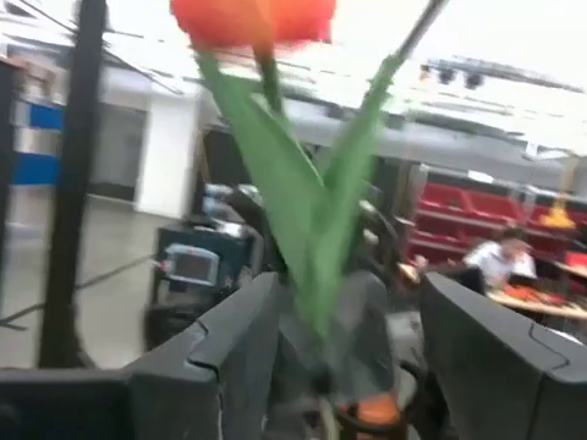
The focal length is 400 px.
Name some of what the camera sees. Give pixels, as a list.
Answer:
- leaves (311, 232)

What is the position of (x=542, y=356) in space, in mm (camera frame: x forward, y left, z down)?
(61, -40, 22)

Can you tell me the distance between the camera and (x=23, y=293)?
322.1 centimetres

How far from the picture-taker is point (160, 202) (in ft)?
17.236

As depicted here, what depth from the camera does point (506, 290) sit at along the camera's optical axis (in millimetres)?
3013

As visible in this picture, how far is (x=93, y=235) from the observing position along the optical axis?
5.085m

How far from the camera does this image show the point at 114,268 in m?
4.109

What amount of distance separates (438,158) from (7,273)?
4494 millimetres

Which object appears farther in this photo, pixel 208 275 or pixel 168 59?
pixel 168 59

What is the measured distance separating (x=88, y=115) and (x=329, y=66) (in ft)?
12.765

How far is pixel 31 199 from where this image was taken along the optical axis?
14.161 ft

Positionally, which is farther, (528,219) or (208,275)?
(528,219)

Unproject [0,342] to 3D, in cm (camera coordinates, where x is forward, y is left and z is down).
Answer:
(253.6, 183.6, 77.2)

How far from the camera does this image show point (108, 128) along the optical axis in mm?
5179

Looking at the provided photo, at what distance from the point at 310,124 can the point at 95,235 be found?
3049 mm

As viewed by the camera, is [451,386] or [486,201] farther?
[486,201]

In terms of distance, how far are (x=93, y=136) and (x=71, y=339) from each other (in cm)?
29.7

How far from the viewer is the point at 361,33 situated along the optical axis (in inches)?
138.51
